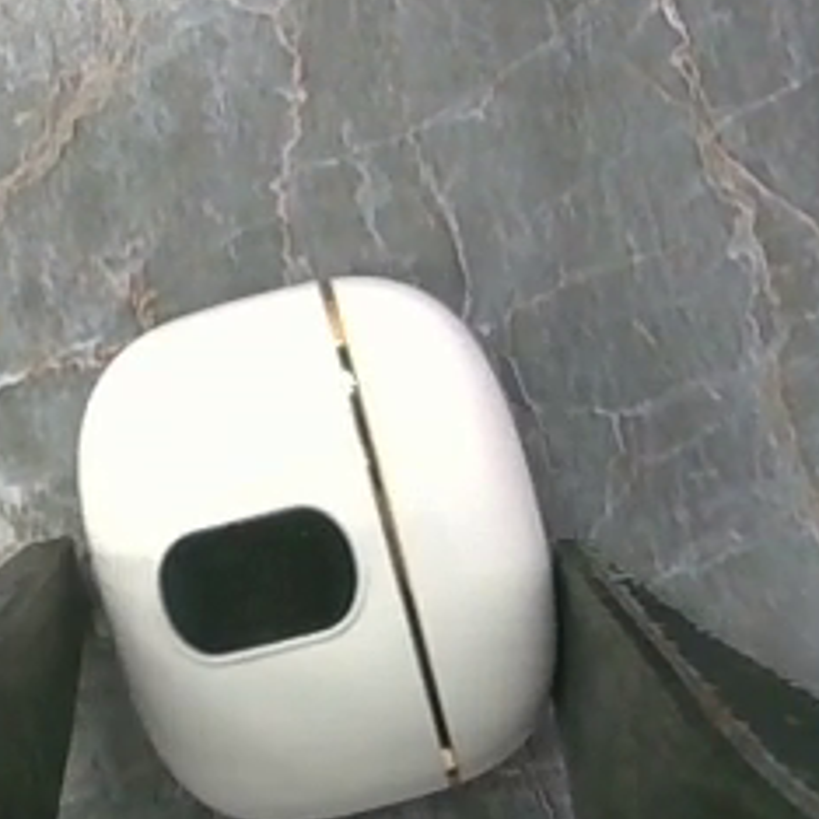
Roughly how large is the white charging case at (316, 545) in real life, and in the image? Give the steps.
Real span ~ 5.3 cm
Edges: (251, 297), (384, 802)
Span in the image = sqrt((384 - 251)**2 + (802 - 297)**2) = 522 px
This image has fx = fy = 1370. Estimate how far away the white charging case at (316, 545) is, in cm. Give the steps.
Depth = focal length * real span / span in the image = 1370 * 5.3 / 522 = 13.9 cm
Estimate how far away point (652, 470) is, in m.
0.154
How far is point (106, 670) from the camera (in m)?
0.154
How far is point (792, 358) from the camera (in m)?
0.154
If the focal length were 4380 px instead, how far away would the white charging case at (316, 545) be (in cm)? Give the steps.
Depth = focal length * real span / span in the image = 4380 * 5.3 / 522 = 44.5 cm
